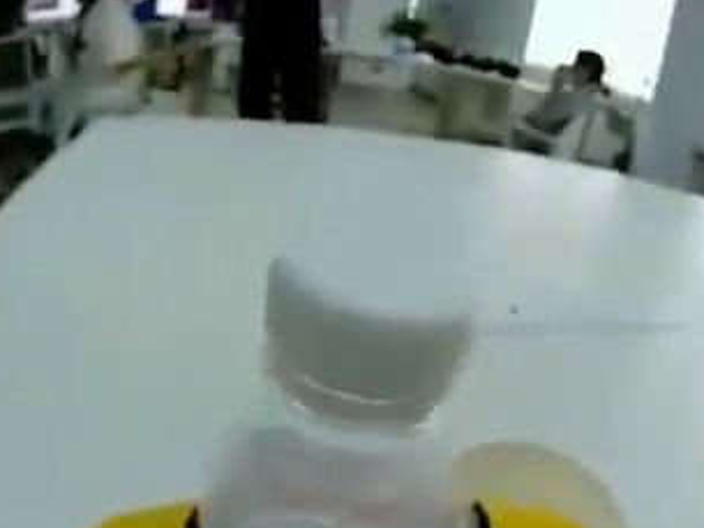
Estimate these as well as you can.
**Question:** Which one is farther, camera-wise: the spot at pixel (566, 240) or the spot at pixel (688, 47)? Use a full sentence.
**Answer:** Comparing the spot at pixel (688, 47) and the spot at pixel (566, 240), the more distant object is the spot at pixel (688, 47).

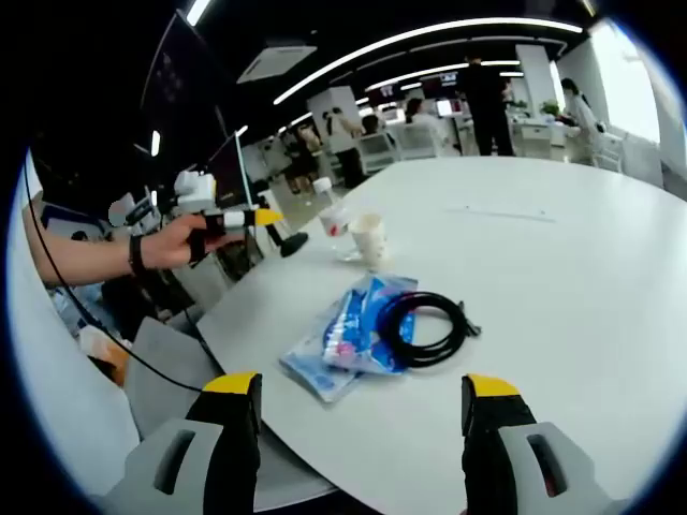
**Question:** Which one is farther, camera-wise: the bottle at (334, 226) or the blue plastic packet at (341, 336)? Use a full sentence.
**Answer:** Comparing the blue plastic packet at (341, 336) and the bottle at (334, 226), the more distant object is the bottle.

